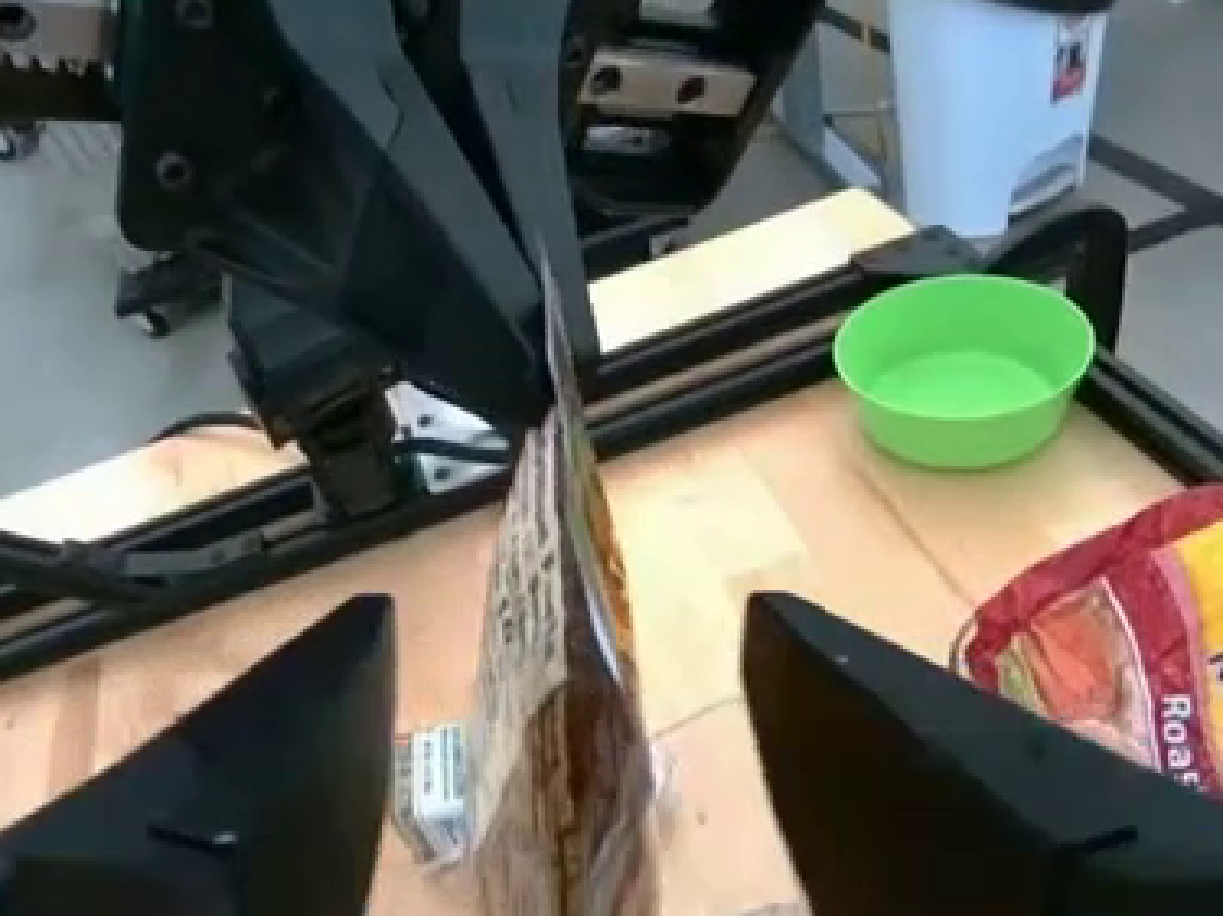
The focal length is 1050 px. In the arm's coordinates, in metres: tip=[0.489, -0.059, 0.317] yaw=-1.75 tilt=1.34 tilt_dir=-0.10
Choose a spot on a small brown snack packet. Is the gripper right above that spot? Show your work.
Small brown snack packet: pixel (556, 689)
Going straight down, the gripper lands at: (568, 636)
Error right in the image ≈ -0.003 m
Error up in the image ≈ -0.004 m
Image right, in the arm's axes = (cos(yaw), sin(yaw)) = (cos(-1.75), sin(-1.75)) = (-0.178, -0.984)
Image up, in the arm's axes = (-sin(yaw), cos(yaw)) = (0.984, -0.178)
Move = error right · image right + error up · image up = -0.003 · (-0.178, -0.984) + (-0.004) · (0.984, -0.178) = (-0.003, 0.004) m
New position = tip + move = (0.489, -0.059) + (-0.003, 0.004) = (0.486, -0.055) m
Length of the move = √((-0.003)² + 0.004²) = 0.005 m
Lined up (within 0.02 m)? 0.005 < 0.02, so yes
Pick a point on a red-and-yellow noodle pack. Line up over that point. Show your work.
Red-and-yellow noodle pack: pixel (1165, 660)
Going straight down, the gripper lands at: (568, 636)
Error right in the image ≈ 0.145 m
Error up in the image ≈ 0.143 m, ignoring height (the point only appears below the landing spot because of the viewpoint)
Image right, in the arm's axes = (cos(yaw), sin(yaw)) = (cos(-1.75), sin(-1.75)) = (-0.178, -0.984)
Image up, in the arm's axes = (-sin(yaw), cos(yaw)) = (0.984, -0.178)
Move = error right · image right + error up · image up = 0.145 · (-0.178, -0.984) + 0.143 · (0.984, -0.178) = (0.115, -0.168) m
New position = tip + move = (0.489, -0.059) + (0.115, -0.168) = (0.604, -0.227) m
Length of the move = √(0.115² + (-0.168)²) = 0.204 m
Lined up to begin with (within 0.02 m)? 0.204 ≥ 0.02, so no
